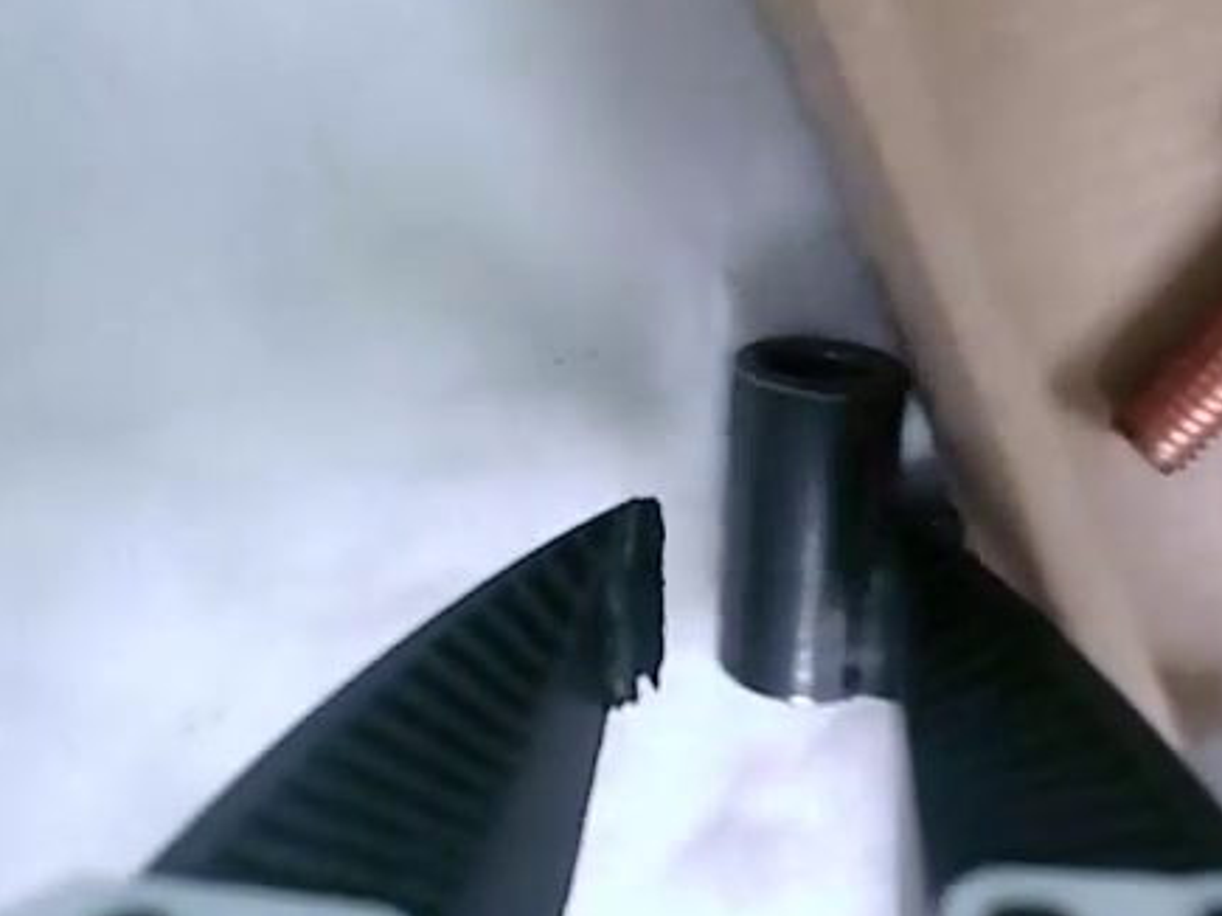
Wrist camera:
1. Which vertical direction in the image is the cardboard box at (936, 37) from the short black sleeve at (810, 515)? Answer up or down.
up
2. To place the cardboard box at (936, 37) at the horizontal centre of the image, should we move it left or right?
left
3. right or left: to end up in the horizontal centre of the frame, which way does the short black sleeve at (810, 515) move?
left
4. Fingers open to 32 millimeters. Is the short black sleeve at (810, 515) too wide for them? True or false?
false
